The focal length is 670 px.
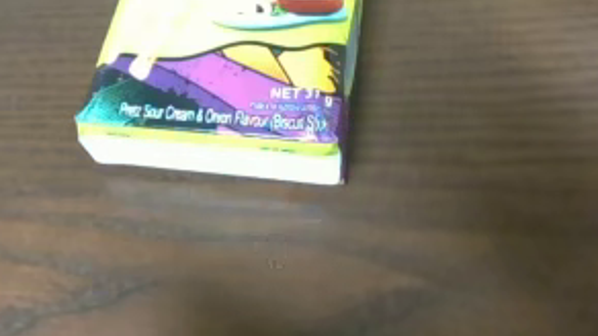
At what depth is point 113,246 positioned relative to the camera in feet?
0.635

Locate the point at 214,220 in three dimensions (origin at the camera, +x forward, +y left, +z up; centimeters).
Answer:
(19.7, 2.6, -1.6)

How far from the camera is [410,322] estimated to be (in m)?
0.181

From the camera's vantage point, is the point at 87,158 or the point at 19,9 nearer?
the point at 87,158

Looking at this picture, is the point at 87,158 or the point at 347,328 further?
the point at 87,158

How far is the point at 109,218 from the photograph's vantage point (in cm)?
19.8

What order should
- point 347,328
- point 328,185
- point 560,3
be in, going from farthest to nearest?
point 560,3
point 328,185
point 347,328

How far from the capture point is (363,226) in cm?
19.5

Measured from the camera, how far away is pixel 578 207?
196 mm

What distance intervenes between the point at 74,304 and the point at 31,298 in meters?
0.014

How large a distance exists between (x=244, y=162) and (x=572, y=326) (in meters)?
0.096

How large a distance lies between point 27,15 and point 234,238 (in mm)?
122

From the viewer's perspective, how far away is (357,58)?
22.4cm

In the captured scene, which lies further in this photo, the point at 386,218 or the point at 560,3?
the point at 560,3

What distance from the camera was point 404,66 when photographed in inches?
8.74

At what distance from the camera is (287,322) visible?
182 mm

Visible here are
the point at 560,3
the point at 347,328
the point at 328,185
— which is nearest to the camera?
the point at 347,328

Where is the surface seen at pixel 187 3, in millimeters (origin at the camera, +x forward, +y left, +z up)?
(199, 34, 50)

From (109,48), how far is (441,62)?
106 mm

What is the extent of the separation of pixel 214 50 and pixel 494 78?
9.0 centimetres

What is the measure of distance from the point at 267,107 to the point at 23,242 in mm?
86

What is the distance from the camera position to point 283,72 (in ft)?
0.613

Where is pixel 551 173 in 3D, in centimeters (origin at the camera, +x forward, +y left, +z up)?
(20.2, -7.2, -0.2)
